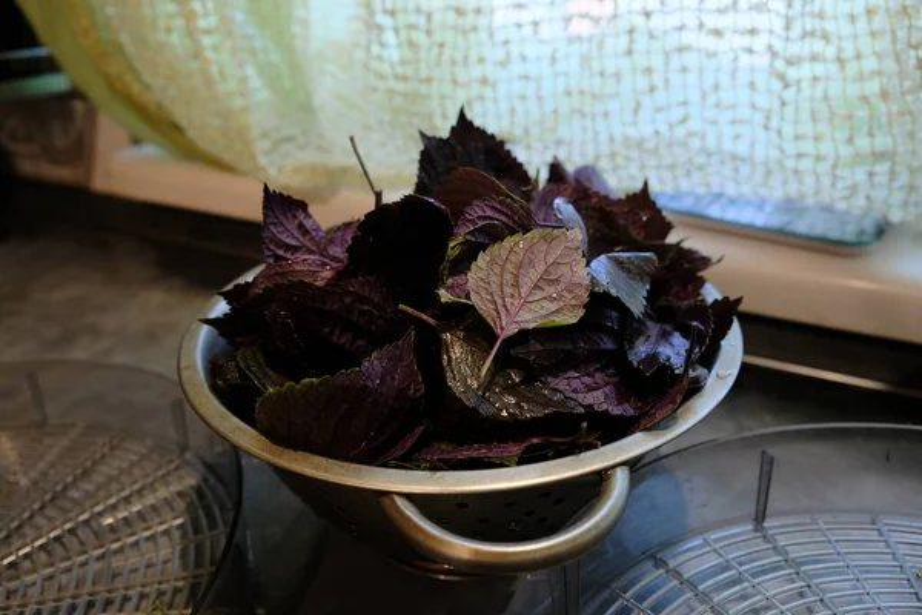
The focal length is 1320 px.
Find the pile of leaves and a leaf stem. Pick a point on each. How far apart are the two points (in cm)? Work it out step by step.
Pile of leaves: at (470, 319), depth ≈ 58.4 cm
Leaf stem: at (366, 174), depth ≈ 65.3 cm
Difference in the image plane ≈ 8.7 cm
Depth difference = 65.3 − 58.4 = 6.9 cm
Straight-line distance = √(difference in the image plane² + depth difference²) = √(8.7² + 6.9²) = 11.1 cm
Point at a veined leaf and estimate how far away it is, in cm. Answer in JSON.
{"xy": [348, 408], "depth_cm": 55.6}
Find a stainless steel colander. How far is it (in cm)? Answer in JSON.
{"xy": [469, 497], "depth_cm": 54.9}
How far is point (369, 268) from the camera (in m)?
0.616
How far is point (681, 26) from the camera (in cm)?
76.0
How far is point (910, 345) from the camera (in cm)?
78.0
